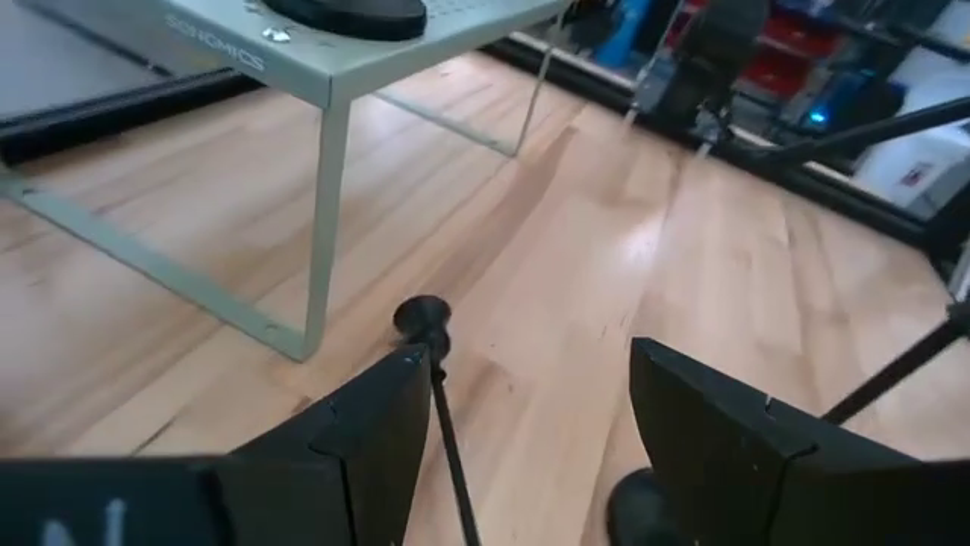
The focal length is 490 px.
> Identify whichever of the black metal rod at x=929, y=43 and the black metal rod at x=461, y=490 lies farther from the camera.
The black metal rod at x=929, y=43
